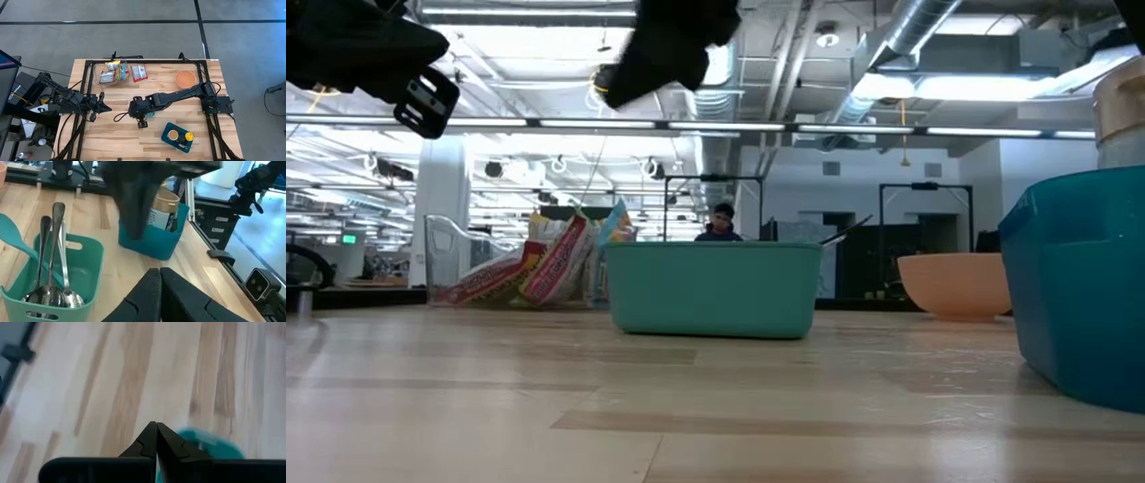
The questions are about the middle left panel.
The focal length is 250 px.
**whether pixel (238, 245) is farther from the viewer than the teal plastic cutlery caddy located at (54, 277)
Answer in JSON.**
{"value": true}

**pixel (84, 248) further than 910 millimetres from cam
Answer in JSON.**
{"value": false}

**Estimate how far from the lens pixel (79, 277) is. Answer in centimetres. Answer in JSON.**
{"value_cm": 39.3}

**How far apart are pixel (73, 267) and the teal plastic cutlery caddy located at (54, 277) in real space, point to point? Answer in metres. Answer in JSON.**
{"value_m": 0.062}

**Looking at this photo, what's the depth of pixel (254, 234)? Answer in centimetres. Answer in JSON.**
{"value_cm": 297.4}

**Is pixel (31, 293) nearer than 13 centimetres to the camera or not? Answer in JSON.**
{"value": false}

